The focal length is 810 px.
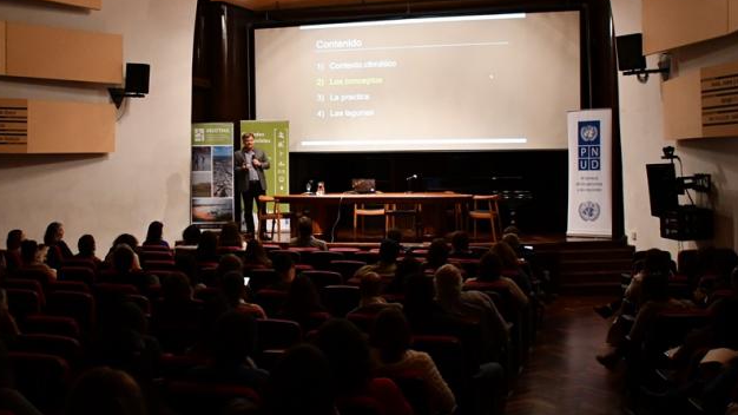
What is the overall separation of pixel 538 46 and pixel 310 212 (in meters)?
4.45

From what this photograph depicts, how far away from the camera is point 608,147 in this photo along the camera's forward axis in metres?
10.6

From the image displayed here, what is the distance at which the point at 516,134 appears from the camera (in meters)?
12.8

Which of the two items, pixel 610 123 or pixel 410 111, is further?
pixel 410 111

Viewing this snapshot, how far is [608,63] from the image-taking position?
39.5ft

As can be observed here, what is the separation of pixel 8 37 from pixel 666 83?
7.38 m

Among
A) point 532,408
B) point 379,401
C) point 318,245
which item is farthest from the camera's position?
point 318,245

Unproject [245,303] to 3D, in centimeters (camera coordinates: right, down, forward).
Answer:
(-68, 53, 444)

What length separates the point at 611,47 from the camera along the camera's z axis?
11.8 meters

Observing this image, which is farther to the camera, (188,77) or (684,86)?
(188,77)

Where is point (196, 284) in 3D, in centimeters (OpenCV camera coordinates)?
(-111, 50, 519)

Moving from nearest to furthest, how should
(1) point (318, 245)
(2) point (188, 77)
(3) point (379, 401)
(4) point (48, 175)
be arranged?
(3) point (379, 401) < (1) point (318, 245) < (4) point (48, 175) < (2) point (188, 77)

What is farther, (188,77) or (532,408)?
(188,77)

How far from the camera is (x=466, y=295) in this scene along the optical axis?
4.58 meters

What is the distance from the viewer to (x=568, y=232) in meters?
11.1

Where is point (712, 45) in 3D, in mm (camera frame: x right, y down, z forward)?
(3443, -1627, 8269)

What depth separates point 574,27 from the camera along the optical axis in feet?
41.4

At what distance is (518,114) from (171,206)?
18.0 feet

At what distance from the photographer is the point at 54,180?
980 centimetres

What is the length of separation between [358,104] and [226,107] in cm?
217

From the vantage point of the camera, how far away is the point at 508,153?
45.0 ft

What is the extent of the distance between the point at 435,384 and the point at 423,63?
10190 mm

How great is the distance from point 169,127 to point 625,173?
6211mm
